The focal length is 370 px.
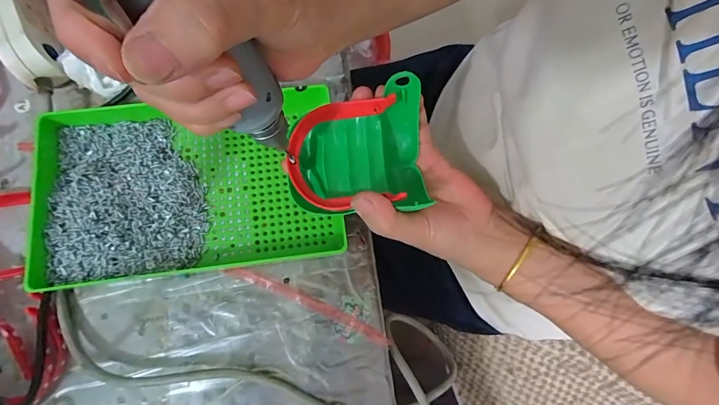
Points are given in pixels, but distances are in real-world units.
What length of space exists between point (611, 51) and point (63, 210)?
39.2 centimetres

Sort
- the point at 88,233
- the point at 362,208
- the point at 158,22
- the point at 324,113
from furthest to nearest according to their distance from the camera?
the point at 88,233 > the point at 324,113 > the point at 362,208 > the point at 158,22

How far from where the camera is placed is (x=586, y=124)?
204 mm

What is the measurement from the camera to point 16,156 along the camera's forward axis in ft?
1.10

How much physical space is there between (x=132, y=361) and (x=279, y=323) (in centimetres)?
12.0

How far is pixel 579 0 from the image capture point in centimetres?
21.0

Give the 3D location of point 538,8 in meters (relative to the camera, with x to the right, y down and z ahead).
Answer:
(0.129, -0.140, 0.263)

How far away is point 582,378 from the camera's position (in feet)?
1.66

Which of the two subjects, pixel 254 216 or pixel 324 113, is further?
pixel 254 216

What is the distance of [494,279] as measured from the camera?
0.930 ft

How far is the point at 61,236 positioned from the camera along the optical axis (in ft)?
0.95

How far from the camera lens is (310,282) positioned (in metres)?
0.32

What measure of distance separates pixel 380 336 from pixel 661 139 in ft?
0.77

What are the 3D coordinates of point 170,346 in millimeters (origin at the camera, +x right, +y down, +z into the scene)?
(-155, 118, 300)

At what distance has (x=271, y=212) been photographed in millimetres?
316

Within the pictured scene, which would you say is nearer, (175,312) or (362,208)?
(362,208)

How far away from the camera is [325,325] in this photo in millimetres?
308

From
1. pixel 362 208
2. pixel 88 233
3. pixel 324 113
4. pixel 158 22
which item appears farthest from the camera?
pixel 88 233

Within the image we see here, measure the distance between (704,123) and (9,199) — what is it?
1.570 ft

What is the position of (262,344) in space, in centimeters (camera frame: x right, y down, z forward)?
(-8.0, 11.7, 30.1)

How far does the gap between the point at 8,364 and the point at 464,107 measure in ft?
1.47

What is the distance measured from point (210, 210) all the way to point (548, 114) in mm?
265

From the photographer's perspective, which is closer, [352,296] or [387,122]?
[387,122]
